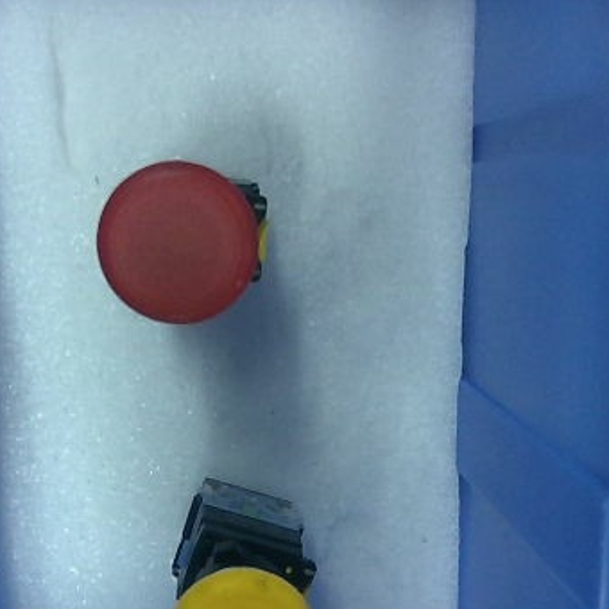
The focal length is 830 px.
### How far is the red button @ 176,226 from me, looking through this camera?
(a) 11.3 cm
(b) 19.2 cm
(b)

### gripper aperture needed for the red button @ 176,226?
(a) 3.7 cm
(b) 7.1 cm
(a)

